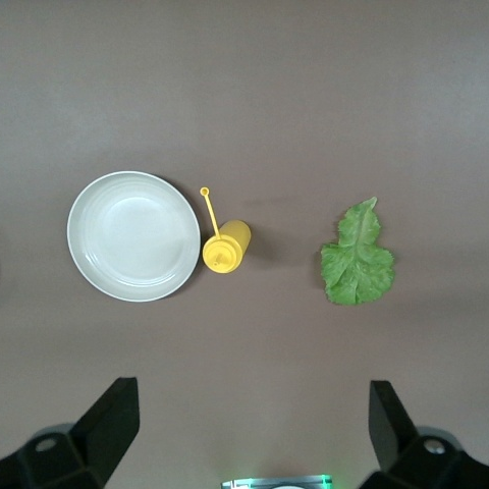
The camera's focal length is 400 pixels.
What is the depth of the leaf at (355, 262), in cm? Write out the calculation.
Actual size ≈ 13.8 cm
Edges: (343, 218), (367, 301)
Size in pixels = √((367 - 343)² + (301 - 218)²) = 86 px
Distance = focal length × actual size / size in pixels = 400 × 13.8 / 86 = 64.2 cm
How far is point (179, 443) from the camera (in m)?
0.685
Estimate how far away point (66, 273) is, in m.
0.623
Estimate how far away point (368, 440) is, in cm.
68.5
